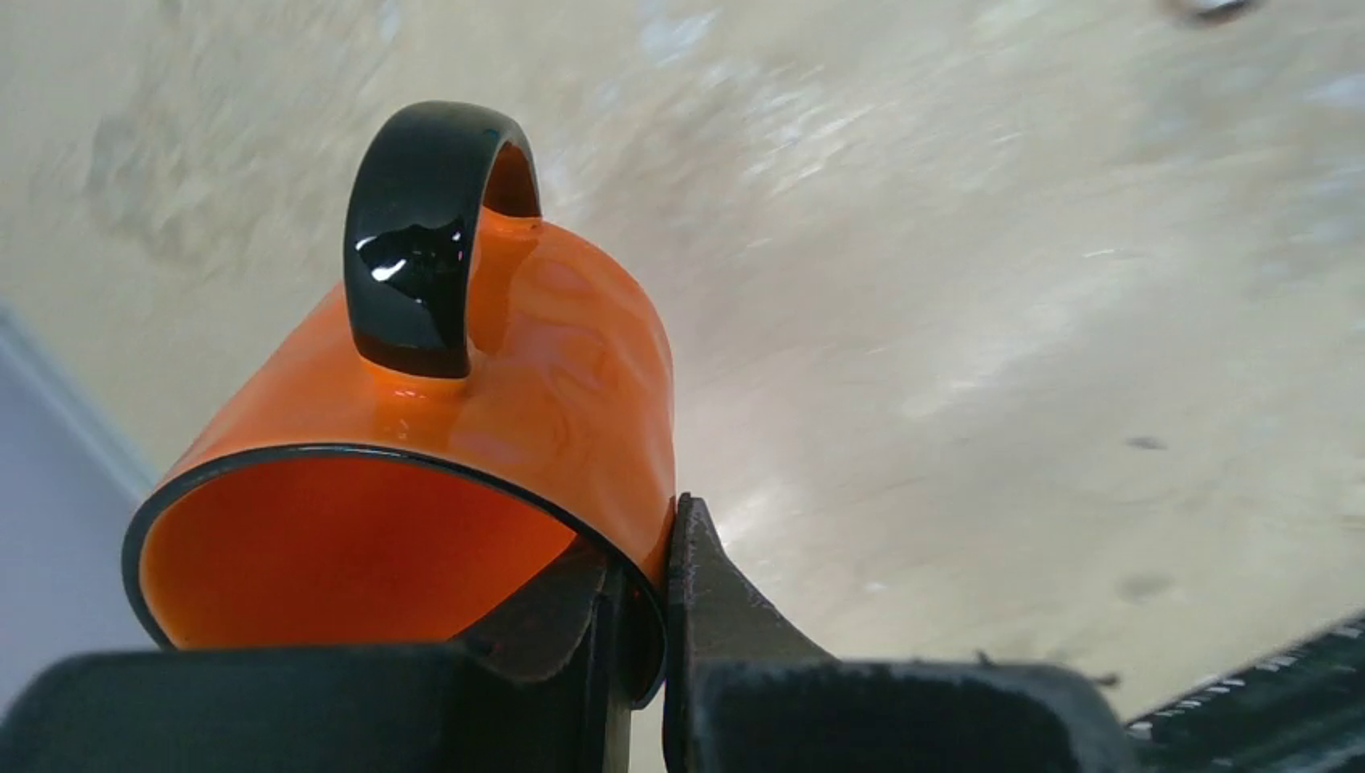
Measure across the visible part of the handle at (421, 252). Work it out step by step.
Real span ≈ 3.7 cm
Edge pixels: (373, 362), (487, 107)
Span in the image = √((487 - 373)² + (362 - 107)²) = 279 px
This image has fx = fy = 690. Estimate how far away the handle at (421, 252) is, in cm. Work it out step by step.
Distance = focal length · real span / span in the image = 690 · 3.7 / 279 = 9.2 cm
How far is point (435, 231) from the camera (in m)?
0.08
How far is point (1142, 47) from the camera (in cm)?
28.3
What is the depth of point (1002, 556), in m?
0.35
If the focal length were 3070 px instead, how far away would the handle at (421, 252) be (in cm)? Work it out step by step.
Distance = focal length · real span / span in the image = 3070 · 3.7 / 279 = 40.7 cm
